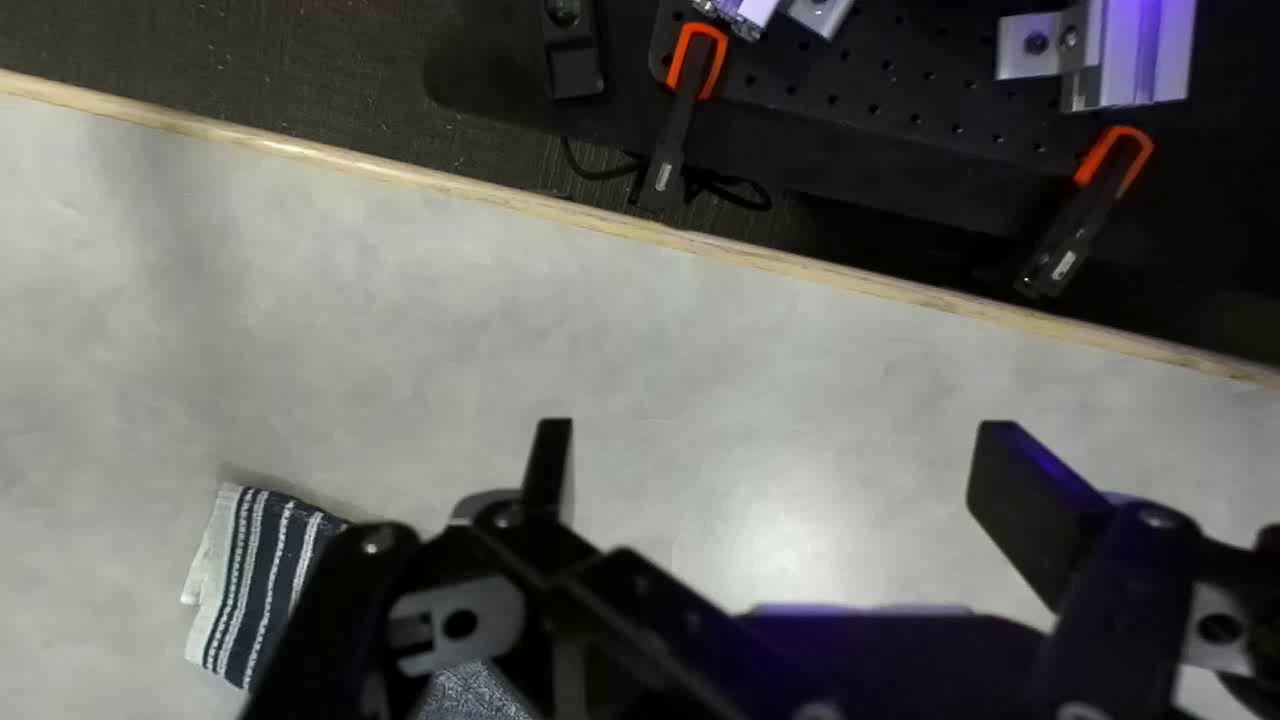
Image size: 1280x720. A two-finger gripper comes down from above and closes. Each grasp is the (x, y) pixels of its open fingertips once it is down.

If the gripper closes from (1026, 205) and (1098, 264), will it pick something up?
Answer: Yes

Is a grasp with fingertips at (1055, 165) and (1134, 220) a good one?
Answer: Yes

